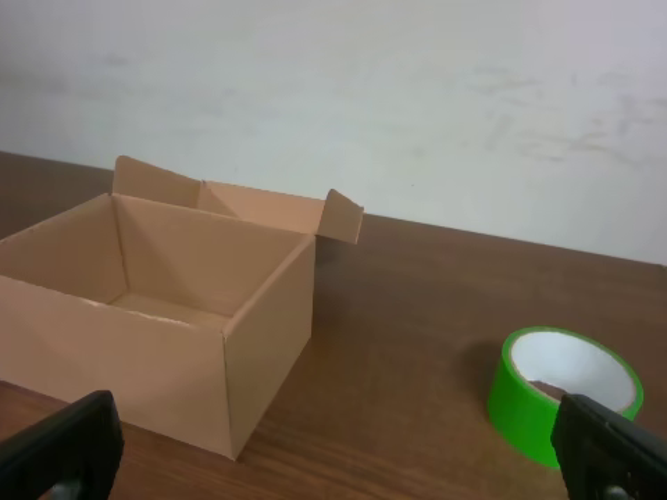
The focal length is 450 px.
> Which way is the green tape roll seen at x=549, y=356, left or right of the gripper jaws?
right
> Estimate how much forward motion is left before the fingertips come level with the green tape roll seen at x=549, y=356. Use mm. Just the number.
210
